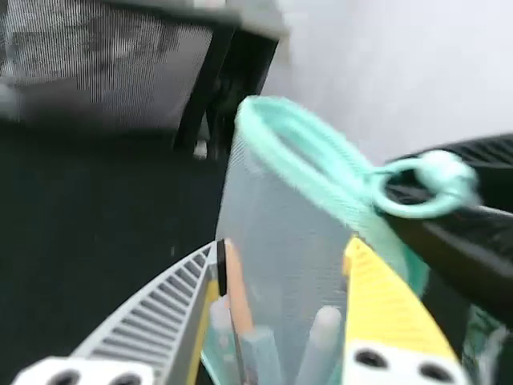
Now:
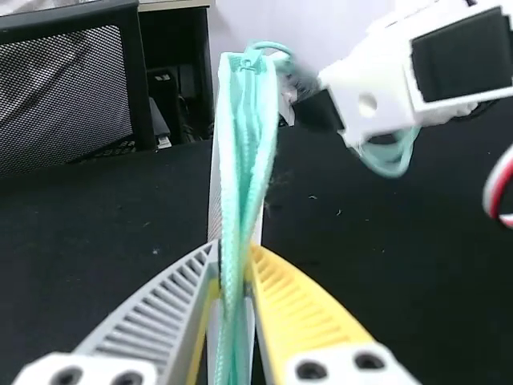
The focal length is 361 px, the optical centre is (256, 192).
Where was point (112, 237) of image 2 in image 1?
[133, 222]
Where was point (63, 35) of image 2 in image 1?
[158, 23]
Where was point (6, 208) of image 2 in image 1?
[46, 154]
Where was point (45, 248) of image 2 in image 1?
[70, 207]
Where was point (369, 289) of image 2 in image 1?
hidden
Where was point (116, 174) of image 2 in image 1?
[155, 164]
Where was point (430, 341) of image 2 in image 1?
out of view
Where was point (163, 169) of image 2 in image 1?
[198, 176]
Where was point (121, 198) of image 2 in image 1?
[152, 188]
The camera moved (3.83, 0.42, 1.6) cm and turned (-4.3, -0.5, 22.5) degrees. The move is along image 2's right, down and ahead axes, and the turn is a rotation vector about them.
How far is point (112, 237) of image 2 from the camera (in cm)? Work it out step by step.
Match in image 1: (133, 222)
Lens distortion: small
Without the rotation = (133, 222) rotated by (4.3, 0.5, -22.5) degrees = (153, 239)
Parallax in x = 153 − 112 = 41 px
Pixels from centre = 153 − 256 = -103 px
Depth = (focal length × move right − pixels from centre × move ahead) / parallax = (361 × 3.83 − (-103) × 1.6) / 41 = (1382.63 − (-164.8)) / 41 = 1547.43 / 41 = 37.7 cm
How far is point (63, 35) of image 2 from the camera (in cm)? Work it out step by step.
Match in image 1: (158, 23)
Lens distortion: small
Without the rotation = (158, 23) rotated by (4.3, 0.5, -22.5) degrees = (94, 42)
Parallax in x = 94 − 63 = 31 px
Pixels from centre = 94 − 256 = -162 px
Depth = (focal length × move right − pixels from centre × move ahead) / parallax = (361 × 3.83 − (-162) × 1.6) / 31 = (1382.63 − (-259.2)) / 31 = 1641.83 / 31 = 53.0 cm
